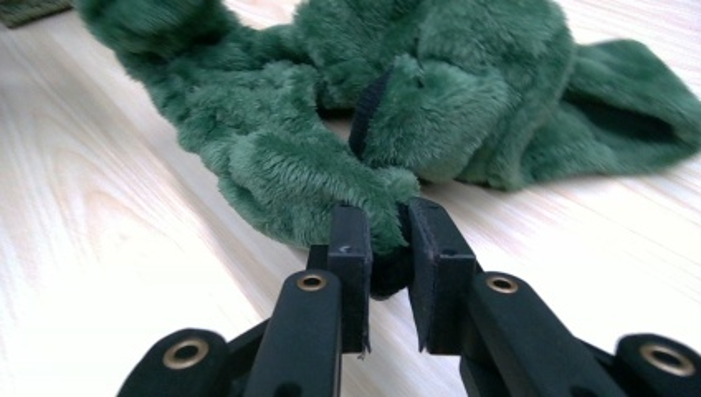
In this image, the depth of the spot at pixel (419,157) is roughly 13cm.
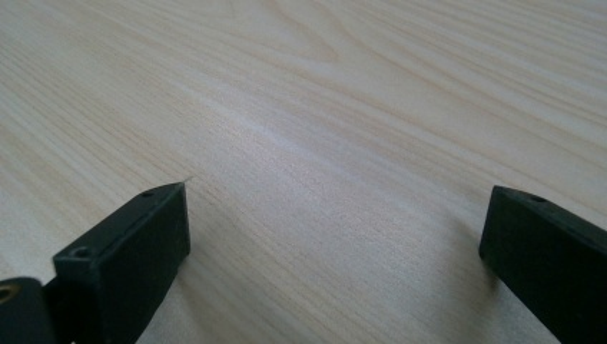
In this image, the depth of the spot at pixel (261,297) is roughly 9cm.
